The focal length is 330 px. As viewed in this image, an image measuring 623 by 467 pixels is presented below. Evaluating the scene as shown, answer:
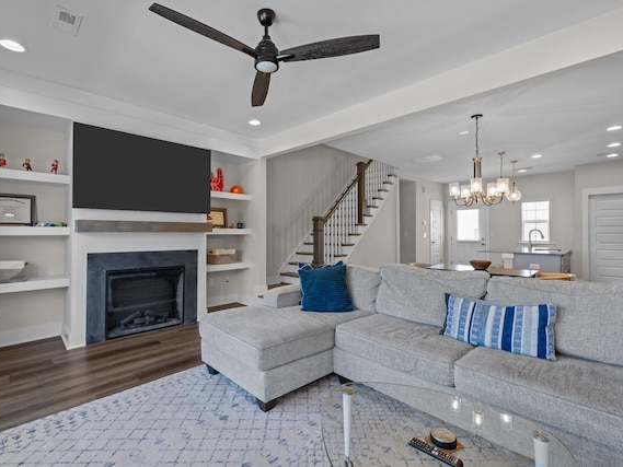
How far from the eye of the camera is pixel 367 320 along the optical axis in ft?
9.02

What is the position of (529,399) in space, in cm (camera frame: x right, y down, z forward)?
(109, 83, 169)

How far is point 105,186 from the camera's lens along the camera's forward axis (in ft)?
11.6

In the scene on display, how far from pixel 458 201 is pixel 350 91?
22.6 feet

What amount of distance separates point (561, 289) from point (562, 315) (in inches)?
7.2

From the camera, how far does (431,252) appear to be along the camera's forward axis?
9319 mm

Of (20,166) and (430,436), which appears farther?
(20,166)

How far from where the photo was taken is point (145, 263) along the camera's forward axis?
12.7 feet

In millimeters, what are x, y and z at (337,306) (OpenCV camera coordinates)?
(236, 672, 3031)

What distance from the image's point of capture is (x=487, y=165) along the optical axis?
7.37 meters

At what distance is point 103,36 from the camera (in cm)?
248

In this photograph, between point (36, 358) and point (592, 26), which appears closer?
point (592, 26)

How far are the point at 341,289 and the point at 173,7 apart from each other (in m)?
2.56

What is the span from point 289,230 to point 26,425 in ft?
15.2

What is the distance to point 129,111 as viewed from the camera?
3776 millimetres

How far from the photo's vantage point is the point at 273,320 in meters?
2.61

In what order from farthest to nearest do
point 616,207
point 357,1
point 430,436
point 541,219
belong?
1. point 541,219
2. point 616,207
3. point 357,1
4. point 430,436

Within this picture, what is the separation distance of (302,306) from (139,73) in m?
2.68

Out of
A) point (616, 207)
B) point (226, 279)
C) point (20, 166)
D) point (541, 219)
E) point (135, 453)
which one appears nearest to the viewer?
point (135, 453)

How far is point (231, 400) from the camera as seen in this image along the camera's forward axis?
233cm

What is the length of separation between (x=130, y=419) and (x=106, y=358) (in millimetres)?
1278

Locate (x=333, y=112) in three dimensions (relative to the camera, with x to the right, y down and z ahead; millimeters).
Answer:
(264, -1500, 4080)
